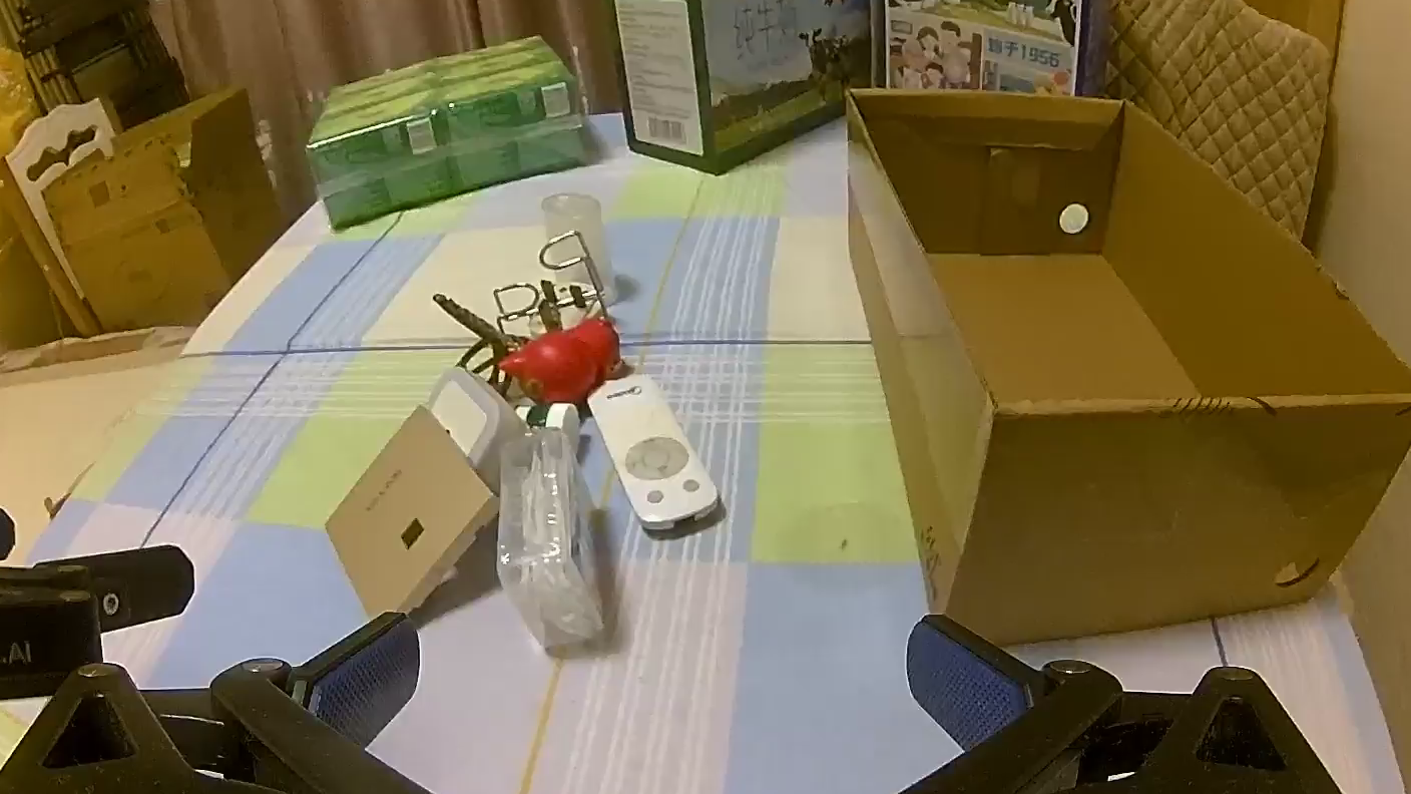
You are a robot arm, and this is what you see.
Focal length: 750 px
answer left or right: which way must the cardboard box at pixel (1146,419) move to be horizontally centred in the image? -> left
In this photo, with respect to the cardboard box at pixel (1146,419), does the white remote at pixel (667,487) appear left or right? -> left
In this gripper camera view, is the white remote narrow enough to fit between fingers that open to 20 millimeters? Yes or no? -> no
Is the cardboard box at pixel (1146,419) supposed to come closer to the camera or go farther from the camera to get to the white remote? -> farther
